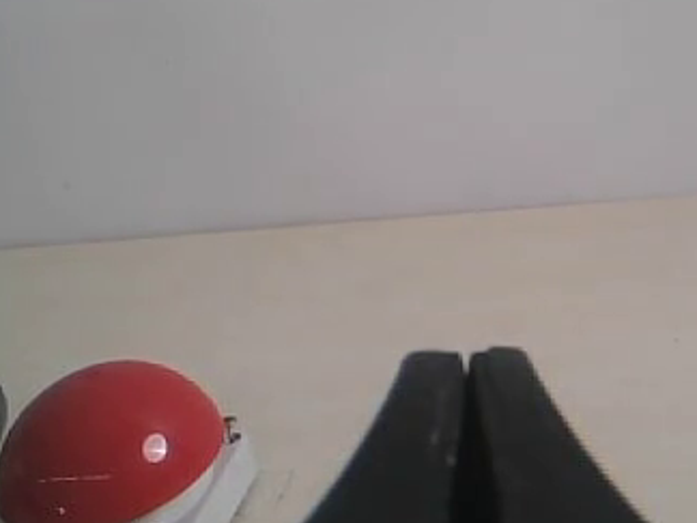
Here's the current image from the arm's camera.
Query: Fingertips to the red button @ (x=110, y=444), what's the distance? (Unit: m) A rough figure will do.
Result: 0.33 m
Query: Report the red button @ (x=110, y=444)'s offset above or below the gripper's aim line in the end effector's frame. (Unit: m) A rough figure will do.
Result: down by 0.18 m
